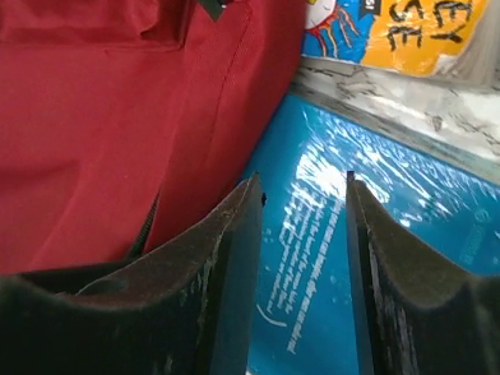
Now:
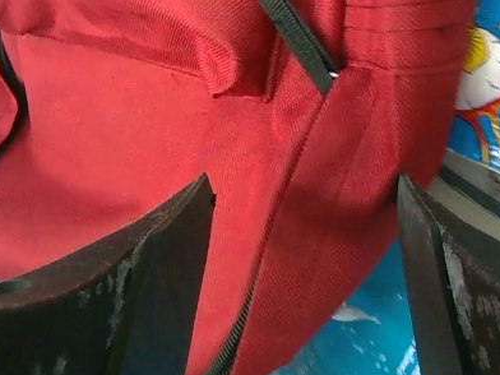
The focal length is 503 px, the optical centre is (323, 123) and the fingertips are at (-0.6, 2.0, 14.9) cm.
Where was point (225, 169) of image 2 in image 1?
[145, 106]
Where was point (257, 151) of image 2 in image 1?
[171, 83]
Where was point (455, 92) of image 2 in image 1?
[304, 14]
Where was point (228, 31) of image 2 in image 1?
out of view
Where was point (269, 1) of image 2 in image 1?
out of view
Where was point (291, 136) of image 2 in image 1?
[196, 59]
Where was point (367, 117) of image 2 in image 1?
[245, 28]
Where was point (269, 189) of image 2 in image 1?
[180, 105]
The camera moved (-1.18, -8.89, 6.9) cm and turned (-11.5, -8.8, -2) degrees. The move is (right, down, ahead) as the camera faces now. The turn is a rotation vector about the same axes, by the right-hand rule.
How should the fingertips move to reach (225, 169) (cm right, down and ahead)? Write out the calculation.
Same point in image 1: (145, 106)
Lens distortion: small
Without the rotation = (145, 106) rotated by (11.5, 8.8, 2) degrees = (227, 1)
Disparity in y = 1 − 169 = -168 px
Pixels from centre = 1 − 123 = -122 px
Depth = (focal length × move down − pixels from centre × move ahead) / disparity = (503 × (-8.89) − (-122) × 6.9) / (-168) = (-4471.67 − (-841.8)) / (-168) = -3629.87 / (-168) = 21.6 cm
Right of the camera = (x − centre x) × depth / focal length = (225 − 323) × 21.6 / 503 = -4.2 cm
Down from the camera = (y − centre y) × depth / focal length = (169 − 123) × 21.6 / 503 = 2.0 cm
Offset = (right, down, depth) − fingertips = (-4.2, 2.0, 21.6) − (-0.6, 2.0, 14.9) = (-3.6, 0.0, 6.7) cm
If I closed now, would that point be between the fingertips? no
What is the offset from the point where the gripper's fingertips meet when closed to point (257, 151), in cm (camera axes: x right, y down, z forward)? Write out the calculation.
Same point in image 1: (171, 83)
Lens distortion: small
Without the rotation = (171, 83) rotated by (11.5, 8.8, 2) degrees = (252, -23)
Disparity in y = -23 − 151 = -174 px
Pixels from centre = -23 − 123 = -146 px
Depth = (focal length × move down − pixels from centre × move ahead) / disparity = (503 × (-8.89) − (-146) × 6.9) / (-174) = (-4471.67 − (-1007.4)) / (-174) = -3464.27 / (-174) = 19.9 cm
Right of the camera = (x − centre x) × depth / focal length = (257 − 323) × 19.9 / 503 = -2.6 cm
Down from the camera = (y − centre y) × depth / focal length = (151 − 123) × 19.9 / 503 = 1.1 cm
Offset = (right, down, depth) − fingertips = (-2.6, 1.1, 19.9) − (-0.6, 2.0, 14.9) = (-2.0, -0.9, 5.0) cm
If I closed now, would that point be between the fingertips? no
